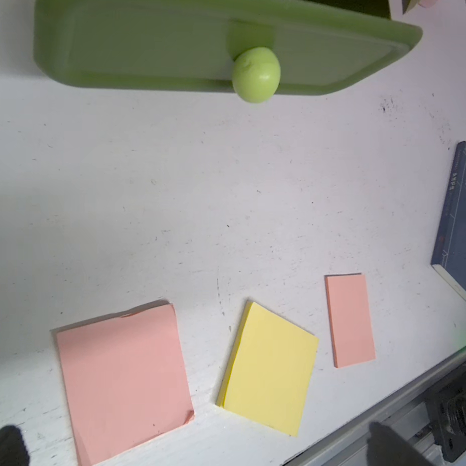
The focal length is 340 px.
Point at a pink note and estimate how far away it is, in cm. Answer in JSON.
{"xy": [123, 367], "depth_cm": 21.5}
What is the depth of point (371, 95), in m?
0.38
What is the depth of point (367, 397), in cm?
31.8
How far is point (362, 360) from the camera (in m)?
0.32
